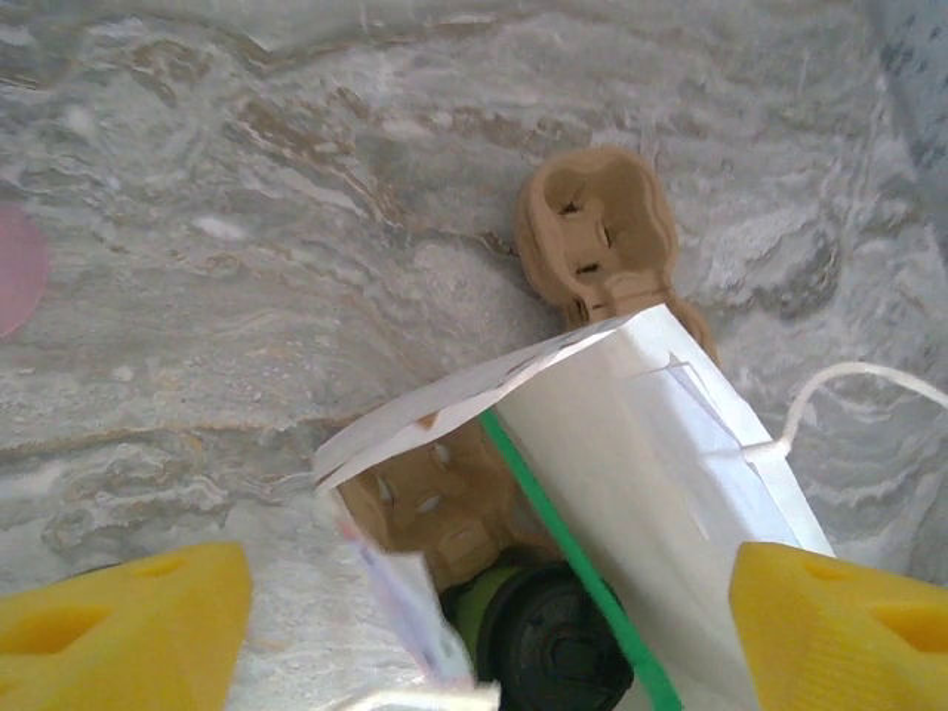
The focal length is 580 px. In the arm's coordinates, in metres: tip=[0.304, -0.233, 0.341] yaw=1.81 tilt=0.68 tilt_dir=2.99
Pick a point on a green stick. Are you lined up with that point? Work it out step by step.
Green stick: at (571, 548)
Where the gripper would land if lowered vertically: (357, 491)
Gap right in the picture ≈ 0.108 m
Gap up in the picture ≈ -0.028 m
Picture right, in the arm's axes = (cos(yaw), sin(yaw)) = (cos(1.81), sin(1.81)) = (-0.237, 0.972)
Picture up, in the arm's axes = (-sin(yaw), cos(yaw)) = (-0.972, -0.237)
Move = gap right * picture right + gap up * picture up = 0.108 * (-0.237, 0.972) + (-0.028) * (-0.972, -0.237) = (0.002, 0.112) m
Target = tip + move = (0.304, -0.233) + (0.002, 0.112) = (0.306, -0.121) m
Distance to move = sqrt(0.002^2 + 0.112^2) = 0.112 m
Lined up (within 0.02 m)? 0.112 >= 0.02, so no
